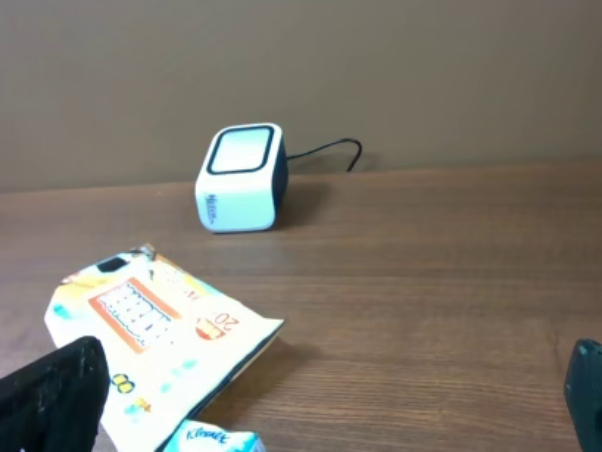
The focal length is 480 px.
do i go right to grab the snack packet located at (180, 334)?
No
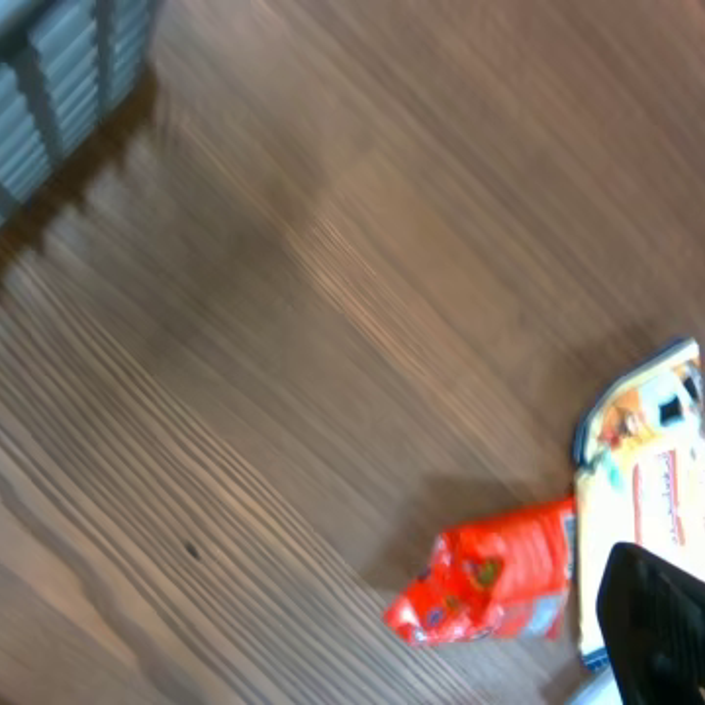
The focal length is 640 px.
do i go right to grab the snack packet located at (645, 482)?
Yes
